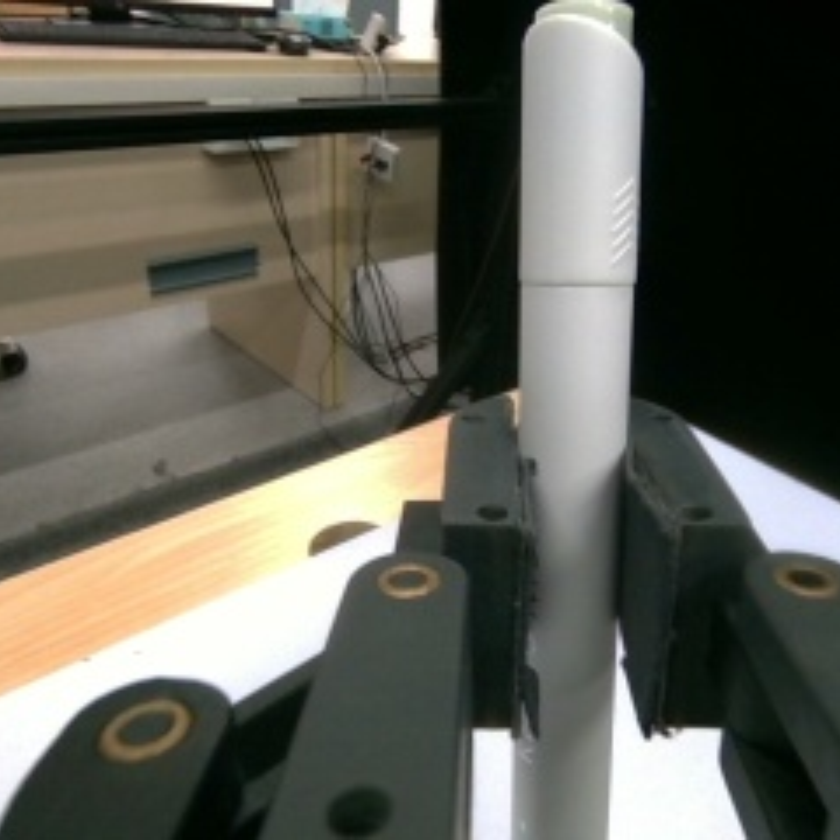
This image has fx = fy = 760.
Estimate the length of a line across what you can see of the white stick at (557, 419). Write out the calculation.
Actual size ~ 1.2 cm
Edge pixels: (522, 418), (623, 421)
Size in the image = sqrt((623 - 522)**2 + (421 - 418)**2) = 101 px
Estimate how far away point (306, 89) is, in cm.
136.9
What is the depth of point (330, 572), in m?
0.381
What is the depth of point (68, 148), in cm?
85.8
